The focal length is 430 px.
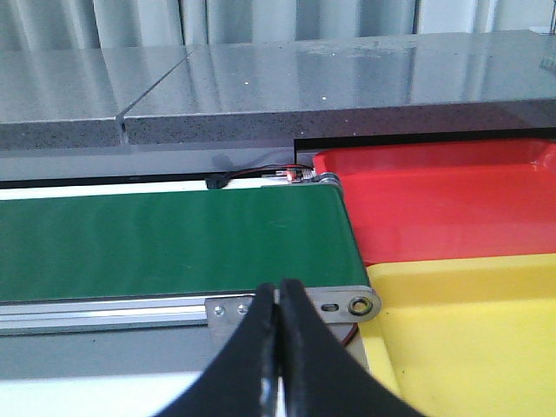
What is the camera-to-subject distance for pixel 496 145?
1.879ft

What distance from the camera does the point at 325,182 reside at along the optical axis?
415 mm

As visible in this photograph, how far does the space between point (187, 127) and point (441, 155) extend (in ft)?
1.11

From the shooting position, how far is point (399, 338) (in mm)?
327

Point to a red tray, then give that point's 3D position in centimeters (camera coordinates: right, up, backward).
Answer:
(443, 200), at (20.2, -0.2, -51.8)

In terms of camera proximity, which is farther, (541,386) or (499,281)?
(499,281)

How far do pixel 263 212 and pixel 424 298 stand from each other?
0.498 ft

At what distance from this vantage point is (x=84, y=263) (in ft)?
1.04

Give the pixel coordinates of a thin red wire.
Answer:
[272,167]

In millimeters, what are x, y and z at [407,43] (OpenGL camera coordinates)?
(289, 337, -941)

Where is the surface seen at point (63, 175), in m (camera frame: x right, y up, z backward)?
(-0.299, 0.032, -0.609)

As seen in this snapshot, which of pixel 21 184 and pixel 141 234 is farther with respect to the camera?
pixel 21 184

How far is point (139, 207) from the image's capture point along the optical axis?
392 millimetres

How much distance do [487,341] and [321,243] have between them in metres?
0.14

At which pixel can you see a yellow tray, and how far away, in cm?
[469, 330], 33.1 cm

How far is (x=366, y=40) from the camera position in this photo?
101.6cm

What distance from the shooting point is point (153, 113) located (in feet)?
1.83

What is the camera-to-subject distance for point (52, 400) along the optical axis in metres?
0.30

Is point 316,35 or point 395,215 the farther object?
point 316,35

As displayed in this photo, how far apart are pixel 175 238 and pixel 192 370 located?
0.328ft
